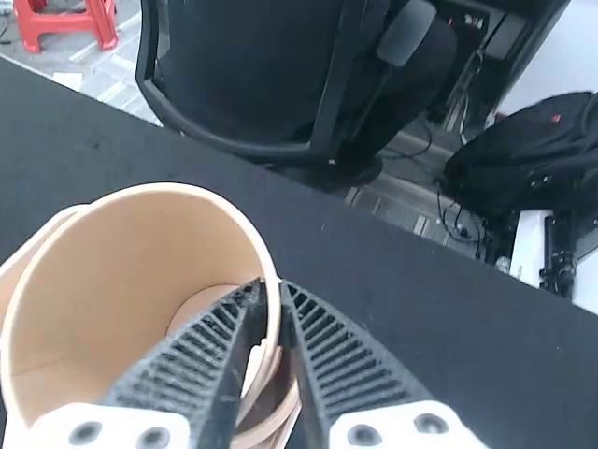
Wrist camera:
**If I'm looking through this camera, how far away is the surface at <359, 264>? In m, please. Just the number.**
0.396

**If I'm looking through this camera, how far away is the surface at <536, 299>? In m, please. Just the number.**
0.396

**If I'm looking through this camera, how far away is the surface at <575, 122>? In m, please. Just the number.**
0.894

**If I'm looking through this camera, how far away is the surface at <485, 364>? In m, please. Just the number.**
0.357

**If I'm looking through this camera, how far away is the surface at <128, 146>? In m, please. Just the number.**
0.442

